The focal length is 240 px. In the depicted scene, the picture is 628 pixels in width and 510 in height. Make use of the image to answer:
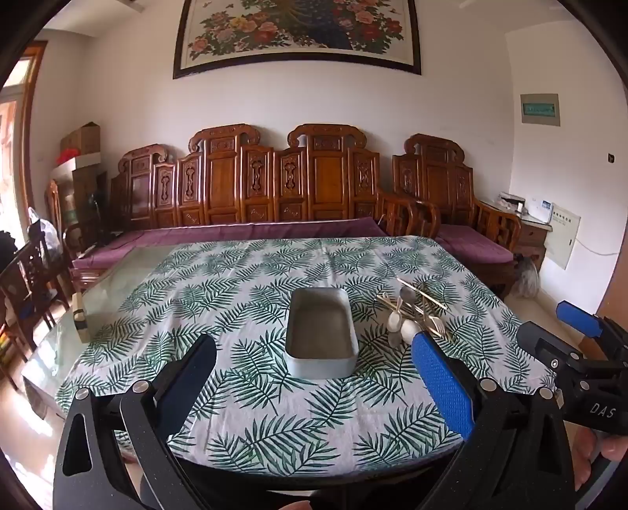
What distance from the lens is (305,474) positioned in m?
0.22

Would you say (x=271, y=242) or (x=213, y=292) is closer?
(x=213, y=292)

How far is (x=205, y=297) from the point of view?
1.913ft

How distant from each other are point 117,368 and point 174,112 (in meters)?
1.76

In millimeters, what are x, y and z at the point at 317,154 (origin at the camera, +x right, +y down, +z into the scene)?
(23, -660, 1499)

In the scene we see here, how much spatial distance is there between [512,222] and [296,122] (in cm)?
158.5

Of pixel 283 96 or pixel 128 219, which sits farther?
pixel 128 219

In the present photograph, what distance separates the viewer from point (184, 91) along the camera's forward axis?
4.209 feet

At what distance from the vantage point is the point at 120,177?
141.9 cm

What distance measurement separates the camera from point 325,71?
4.313 feet

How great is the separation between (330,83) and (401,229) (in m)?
1.11

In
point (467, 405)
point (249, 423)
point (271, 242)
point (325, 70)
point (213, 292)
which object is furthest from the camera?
point (325, 70)

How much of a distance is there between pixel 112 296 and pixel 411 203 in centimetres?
124.6

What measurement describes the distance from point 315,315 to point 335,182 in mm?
1190

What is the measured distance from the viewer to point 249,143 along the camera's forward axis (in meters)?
1.46

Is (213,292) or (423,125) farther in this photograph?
(423,125)

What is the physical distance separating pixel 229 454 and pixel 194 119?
1.86 metres

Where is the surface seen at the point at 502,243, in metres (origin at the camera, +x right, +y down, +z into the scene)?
(1.251, -0.093, 1.243)

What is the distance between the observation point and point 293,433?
277 millimetres

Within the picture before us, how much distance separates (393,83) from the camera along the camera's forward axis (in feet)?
4.42

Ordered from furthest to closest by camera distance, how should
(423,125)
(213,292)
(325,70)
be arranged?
(423,125), (325,70), (213,292)

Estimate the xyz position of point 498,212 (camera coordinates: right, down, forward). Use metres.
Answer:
(1.249, -0.305, 1.268)

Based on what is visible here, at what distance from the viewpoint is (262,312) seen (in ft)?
1.77
